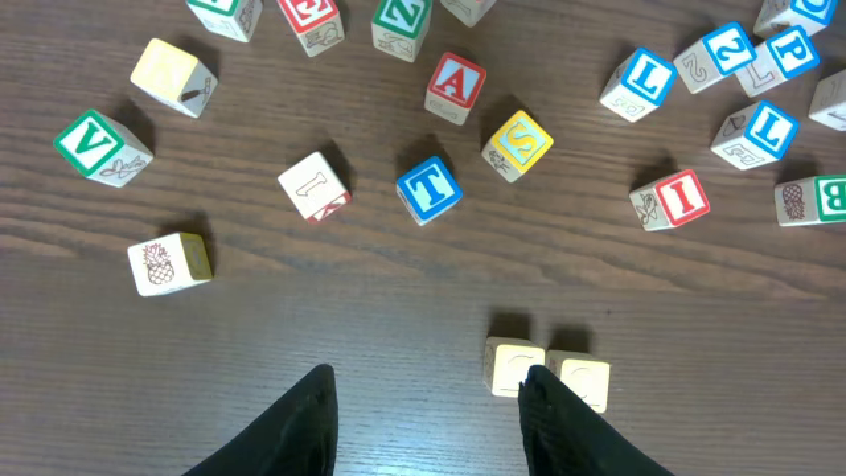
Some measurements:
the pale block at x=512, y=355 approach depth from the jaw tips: 13 cm.
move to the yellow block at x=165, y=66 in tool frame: Left by 15 cm; up by 5 cm; forward by 20 cm.
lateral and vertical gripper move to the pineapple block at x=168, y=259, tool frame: Left by 15 cm; down by 5 cm.
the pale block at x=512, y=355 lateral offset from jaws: Right by 5 cm.
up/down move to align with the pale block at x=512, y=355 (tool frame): Down by 10 cm.
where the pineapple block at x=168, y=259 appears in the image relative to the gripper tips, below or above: Above.
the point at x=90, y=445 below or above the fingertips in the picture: Below.
